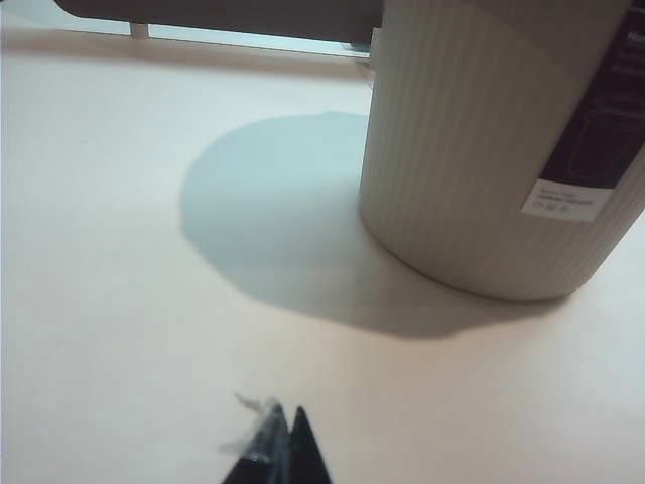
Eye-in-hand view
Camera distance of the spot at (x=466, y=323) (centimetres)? 29.1 centimetres
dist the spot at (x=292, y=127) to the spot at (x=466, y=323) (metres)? 0.287 metres
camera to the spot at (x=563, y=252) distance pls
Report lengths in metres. 0.279 metres
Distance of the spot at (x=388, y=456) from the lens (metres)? 0.215 metres
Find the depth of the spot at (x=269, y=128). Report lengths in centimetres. 47.2 centimetres
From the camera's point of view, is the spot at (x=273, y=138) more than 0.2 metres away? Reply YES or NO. YES
